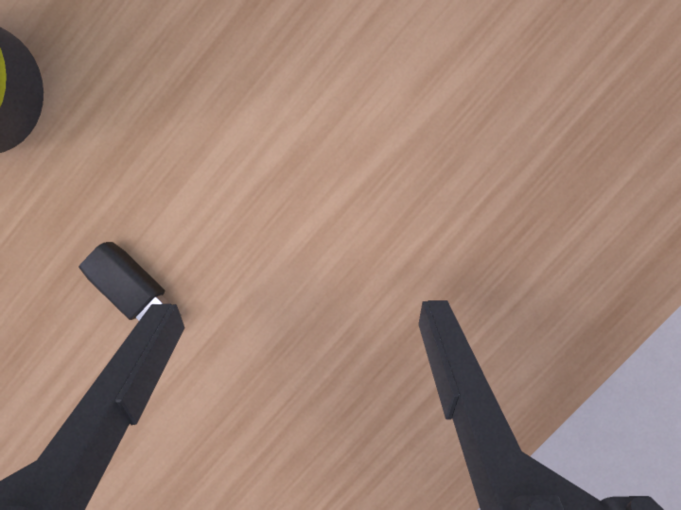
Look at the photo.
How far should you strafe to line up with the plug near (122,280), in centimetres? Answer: 7.2 cm to the left.
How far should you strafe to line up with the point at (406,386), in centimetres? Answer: 3.9 cm to the right.
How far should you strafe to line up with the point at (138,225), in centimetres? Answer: 7.1 cm to the left.
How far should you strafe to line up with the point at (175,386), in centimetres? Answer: 5.9 cm to the left.
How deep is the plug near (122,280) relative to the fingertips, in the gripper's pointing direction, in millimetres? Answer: 34 mm.
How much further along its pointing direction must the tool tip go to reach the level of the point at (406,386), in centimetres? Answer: 1.6 cm.
